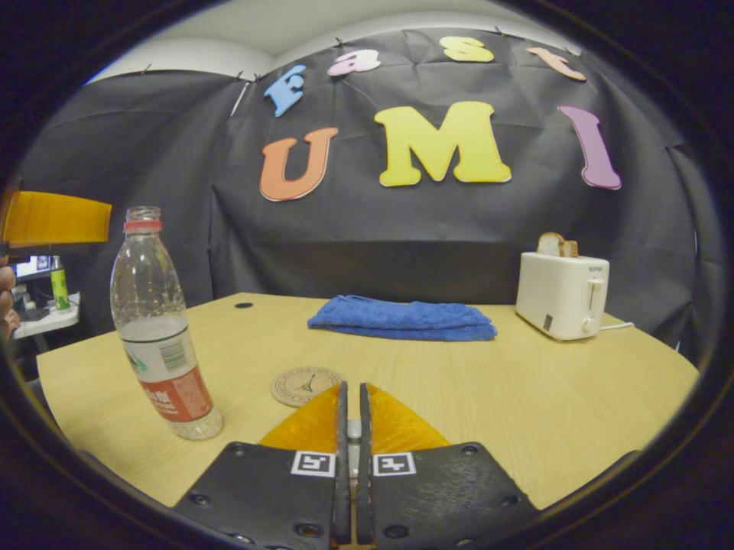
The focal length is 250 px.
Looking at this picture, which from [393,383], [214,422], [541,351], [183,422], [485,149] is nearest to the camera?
[183,422]

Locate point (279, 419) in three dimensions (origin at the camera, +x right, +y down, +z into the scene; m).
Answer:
(-0.082, 0.157, 0.187)

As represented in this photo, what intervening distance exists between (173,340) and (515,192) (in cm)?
67.6

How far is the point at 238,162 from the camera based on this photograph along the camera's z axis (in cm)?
81.3

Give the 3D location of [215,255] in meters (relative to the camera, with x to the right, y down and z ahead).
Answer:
(-0.582, -0.089, 0.819)

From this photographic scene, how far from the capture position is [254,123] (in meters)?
0.813

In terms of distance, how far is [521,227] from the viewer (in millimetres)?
498

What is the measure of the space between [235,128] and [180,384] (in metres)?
1.235

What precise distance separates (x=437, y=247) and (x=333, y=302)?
0.291 metres

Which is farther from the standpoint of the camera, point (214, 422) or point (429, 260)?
point (429, 260)

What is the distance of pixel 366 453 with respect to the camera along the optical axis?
69 millimetres

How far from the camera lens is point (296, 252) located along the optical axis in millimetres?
720

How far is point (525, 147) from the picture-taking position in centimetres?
45.4

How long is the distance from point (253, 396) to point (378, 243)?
19.81 inches

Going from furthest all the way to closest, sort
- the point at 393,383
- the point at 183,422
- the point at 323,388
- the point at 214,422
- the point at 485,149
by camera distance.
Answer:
the point at 485,149 → the point at 393,383 → the point at 323,388 → the point at 214,422 → the point at 183,422

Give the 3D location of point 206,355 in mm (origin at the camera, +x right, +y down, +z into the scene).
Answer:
(-255, 145, 314)

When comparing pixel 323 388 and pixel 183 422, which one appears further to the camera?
pixel 323 388

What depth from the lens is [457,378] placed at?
0.270 m

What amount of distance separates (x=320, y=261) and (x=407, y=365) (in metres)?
0.466

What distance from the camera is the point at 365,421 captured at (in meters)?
0.095

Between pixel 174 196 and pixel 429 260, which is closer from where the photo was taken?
pixel 429 260

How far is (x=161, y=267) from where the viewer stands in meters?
0.126

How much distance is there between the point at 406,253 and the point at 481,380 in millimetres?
417
